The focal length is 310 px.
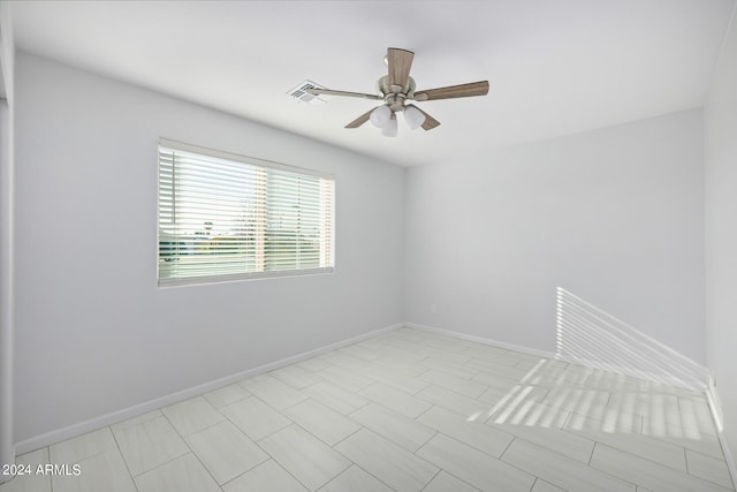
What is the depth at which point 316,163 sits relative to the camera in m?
3.66

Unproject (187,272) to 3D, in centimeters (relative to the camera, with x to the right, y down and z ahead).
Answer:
(-157, 23, 268)

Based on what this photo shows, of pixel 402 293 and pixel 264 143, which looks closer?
pixel 264 143

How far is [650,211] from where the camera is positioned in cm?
301

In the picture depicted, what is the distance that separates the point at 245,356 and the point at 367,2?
2954 mm

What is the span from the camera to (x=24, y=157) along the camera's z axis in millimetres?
1955

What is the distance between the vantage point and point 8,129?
165 centimetres

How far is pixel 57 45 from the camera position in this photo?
1.90 meters

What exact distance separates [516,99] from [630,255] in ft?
6.51

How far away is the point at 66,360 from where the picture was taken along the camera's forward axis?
6.84 feet

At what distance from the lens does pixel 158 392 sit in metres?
2.46

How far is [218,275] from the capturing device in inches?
113

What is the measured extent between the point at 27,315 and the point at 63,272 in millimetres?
307

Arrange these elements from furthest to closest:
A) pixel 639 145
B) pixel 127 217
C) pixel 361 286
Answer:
pixel 361 286
pixel 639 145
pixel 127 217

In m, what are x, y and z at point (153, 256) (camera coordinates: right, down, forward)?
(-1.69, 0.08, 2.44)

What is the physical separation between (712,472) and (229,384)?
3.41 metres

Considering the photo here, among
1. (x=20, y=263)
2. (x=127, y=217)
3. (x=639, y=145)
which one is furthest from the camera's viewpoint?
(x=639, y=145)

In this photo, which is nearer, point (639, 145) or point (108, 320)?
point (108, 320)

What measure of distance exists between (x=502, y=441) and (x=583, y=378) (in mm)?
1565

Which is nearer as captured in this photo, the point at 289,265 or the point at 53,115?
the point at 53,115

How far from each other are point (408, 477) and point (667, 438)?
1.80 metres

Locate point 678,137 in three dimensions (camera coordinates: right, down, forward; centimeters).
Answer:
(287, -100, 287)

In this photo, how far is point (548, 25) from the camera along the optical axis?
1.72 meters
